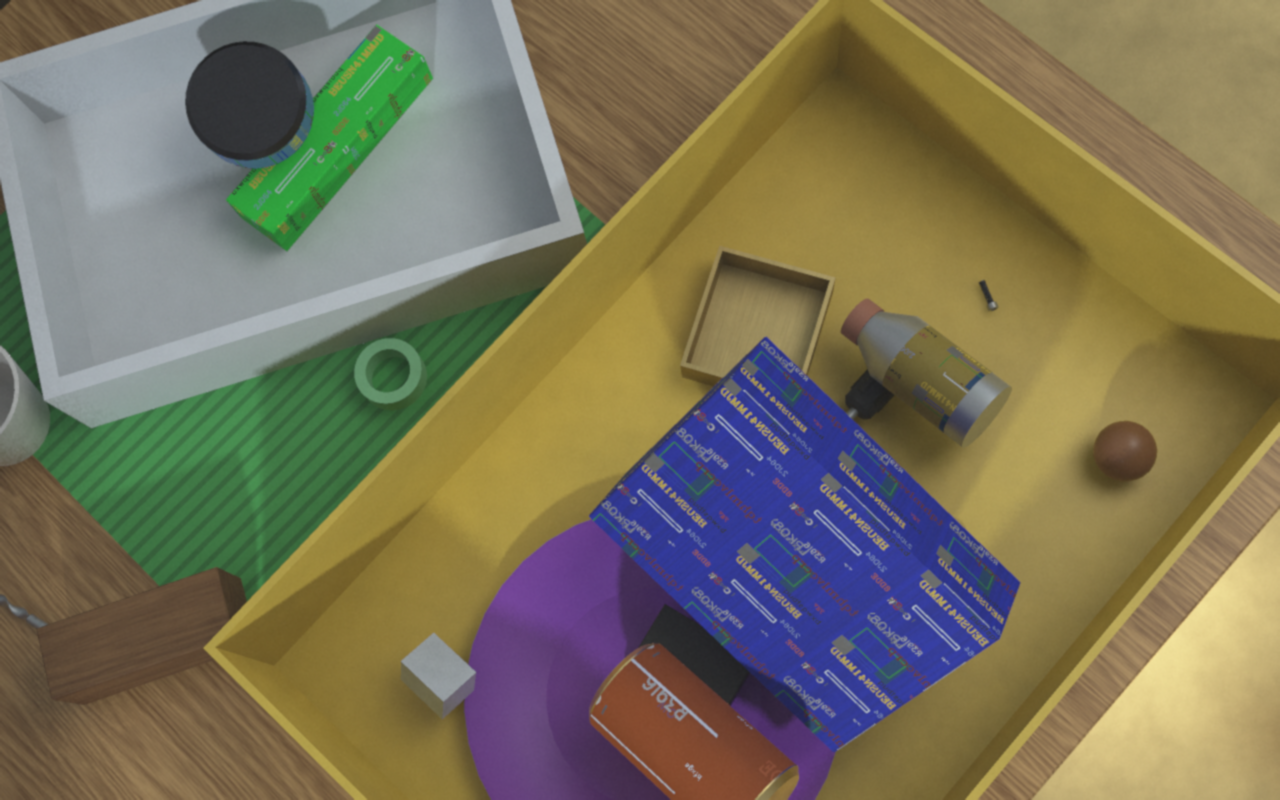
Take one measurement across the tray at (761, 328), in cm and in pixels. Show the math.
Real span: about 8.6 cm
Opposite edges: (698, 309), (816, 345)
Apparent span = sqrt((816 - 698)^2 + (345 - 309)^2) = 123 px
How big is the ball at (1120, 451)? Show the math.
Real span: about 4.0 cm
Opposite edges: (1093, 451), (1156, 451)
Apparent span = 1156 - 1093 = 63 px
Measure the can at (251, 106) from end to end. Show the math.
Real span: about 8.9 cm
Opposite edges: (204, 59), (295, 150)
Apparent span = sqrt((295 - 204)^2 + (150 - 59)^2) = 129 px
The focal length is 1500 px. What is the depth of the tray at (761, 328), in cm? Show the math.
Depth = focal length * real span / apparent span = 1500 * 8.6 / 123 = 104.9 cm
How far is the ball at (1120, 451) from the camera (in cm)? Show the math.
Depth = focal length * real span / apparent span = 1500 * 4.0 / 63 = 95.2 cm
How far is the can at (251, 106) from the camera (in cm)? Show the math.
Depth = focal length * real span / apparent span = 1500 * 8.9 / 129 = 103.5 cm
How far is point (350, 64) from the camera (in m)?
1.101
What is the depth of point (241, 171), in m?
1.124
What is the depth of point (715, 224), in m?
1.087
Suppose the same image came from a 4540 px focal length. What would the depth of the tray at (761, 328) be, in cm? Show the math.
Depth = focal length * real span / apparent span = 4540 * 8.6 / 123 = 317.4 cm
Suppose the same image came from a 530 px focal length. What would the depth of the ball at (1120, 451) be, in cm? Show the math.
Depth = focal length * real span / apparent span = 530 * 4.0 / 63 = 33.7 cm
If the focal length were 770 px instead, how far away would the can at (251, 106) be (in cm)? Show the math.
Depth = focal length * real span / apparent span = 770 * 8.9 / 129 = 53.1 cm
